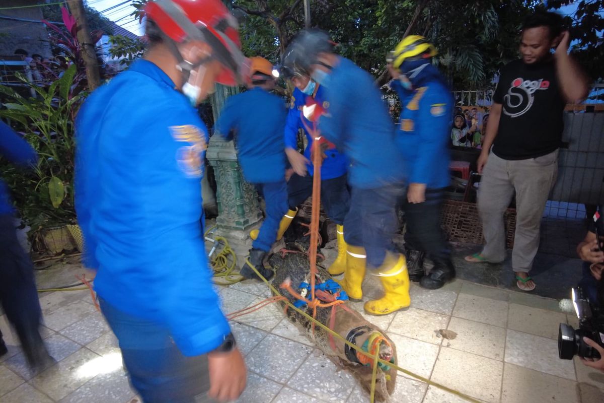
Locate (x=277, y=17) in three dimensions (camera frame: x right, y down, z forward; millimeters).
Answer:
(-317, -2388, 4750)

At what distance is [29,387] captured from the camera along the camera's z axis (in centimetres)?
243

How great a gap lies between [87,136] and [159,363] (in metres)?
0.76

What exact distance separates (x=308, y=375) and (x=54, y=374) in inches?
69.1

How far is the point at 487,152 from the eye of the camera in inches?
141

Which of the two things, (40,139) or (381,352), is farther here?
(40,139)

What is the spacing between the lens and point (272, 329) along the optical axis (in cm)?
286

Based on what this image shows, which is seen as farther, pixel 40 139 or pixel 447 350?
pixel 40 139

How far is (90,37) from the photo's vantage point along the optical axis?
5215 mm

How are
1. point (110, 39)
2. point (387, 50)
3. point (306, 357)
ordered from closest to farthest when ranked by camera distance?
point (306, 357) → point (110, 39) → point (387, 50)

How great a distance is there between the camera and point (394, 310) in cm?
295

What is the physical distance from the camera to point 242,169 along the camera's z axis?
3621 mm

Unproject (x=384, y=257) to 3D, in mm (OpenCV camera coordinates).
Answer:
(623, 425, 2771)

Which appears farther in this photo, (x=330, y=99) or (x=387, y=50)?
(x=387, y=50)

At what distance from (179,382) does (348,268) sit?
2.11 m

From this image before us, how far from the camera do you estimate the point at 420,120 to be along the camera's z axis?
2.75 m

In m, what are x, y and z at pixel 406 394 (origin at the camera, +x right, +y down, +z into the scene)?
(0.62, 1.15, 2.17)

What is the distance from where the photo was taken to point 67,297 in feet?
11.6

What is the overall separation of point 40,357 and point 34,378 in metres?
0.14

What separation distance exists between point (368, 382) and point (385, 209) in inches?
44.7

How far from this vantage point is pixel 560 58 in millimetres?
2830

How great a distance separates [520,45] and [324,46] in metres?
1.84

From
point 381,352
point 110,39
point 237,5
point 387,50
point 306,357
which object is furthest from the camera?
point 387,50
